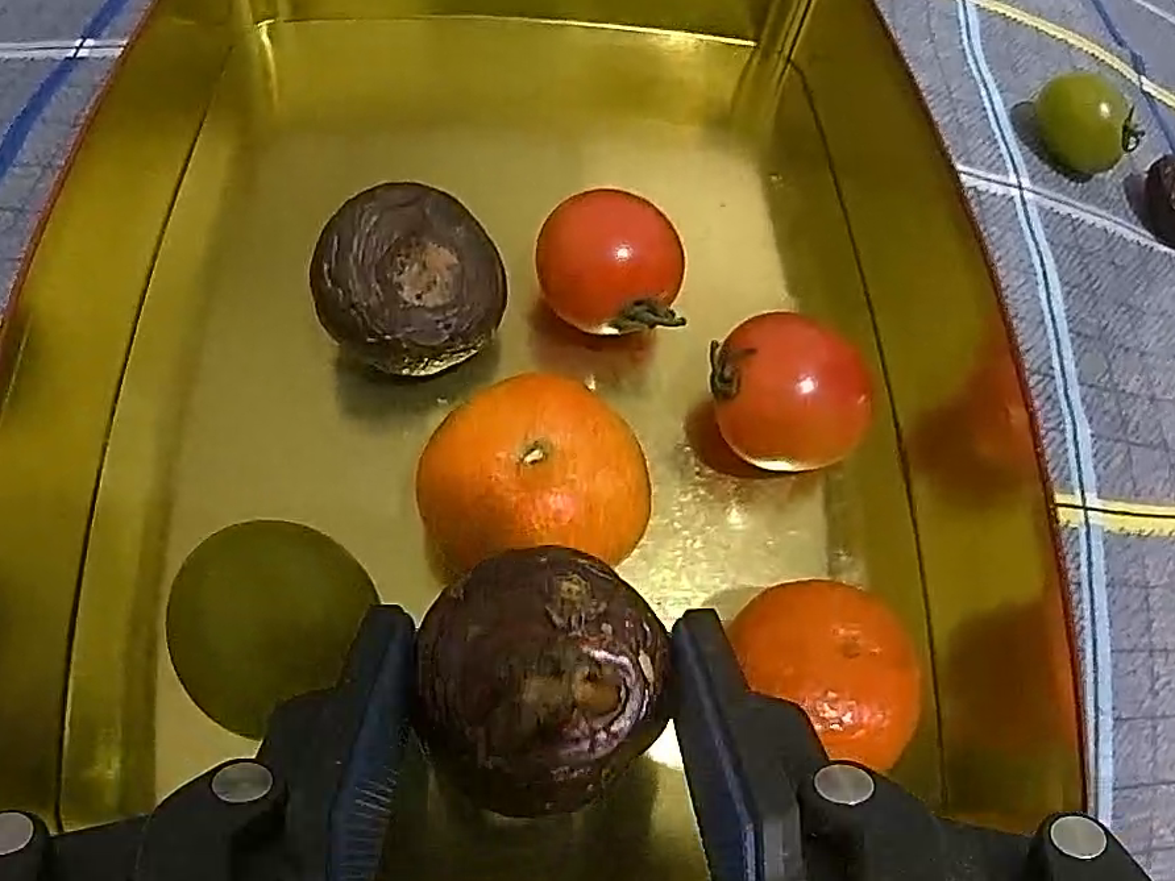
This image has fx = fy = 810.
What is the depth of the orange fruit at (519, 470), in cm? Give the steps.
True size ≈ 3.9 cm
Edges: (416, 474), (645, 466)
Size in pixels = √((645 - 416)² + (474 - 466)²) = 229 px
Distance from the camera = focal length × true size / size in pixels = 810 × 3.9 / 229 = 13.8 cm
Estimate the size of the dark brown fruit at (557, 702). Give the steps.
True size ≈ 3.4 cm
Edges: (442, 593), (626, 767)
Size in pixels = √((626 - 442)² + (767 - 593)²) = 253 px
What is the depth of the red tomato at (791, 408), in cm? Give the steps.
True size ≈ 3.1 cm
Edges: (791, 312), (791, 470)
Size in pixels = 470 - 312 = 158 px
Distance from the camera = focal length × true size / size in pixels = 810 × 3.1 / 158 = 15.9 cm
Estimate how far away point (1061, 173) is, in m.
0.23
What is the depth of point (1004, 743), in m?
0.12
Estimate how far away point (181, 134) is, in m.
0.18
